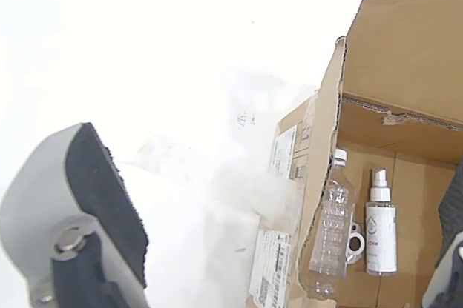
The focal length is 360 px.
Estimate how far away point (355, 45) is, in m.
0.308
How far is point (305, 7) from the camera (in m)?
0.523
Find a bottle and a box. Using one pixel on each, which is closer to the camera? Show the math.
Bottle: at (381, 211), depth ≈ 46.6 cm
Box: at (434, 72), depth ≈ 33.1 cm
Depths: 33.1 < 46.6
Closer to the camera: box
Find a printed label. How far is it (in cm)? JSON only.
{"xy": [272, 252], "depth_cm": 36.7}
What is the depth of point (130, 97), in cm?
43.4
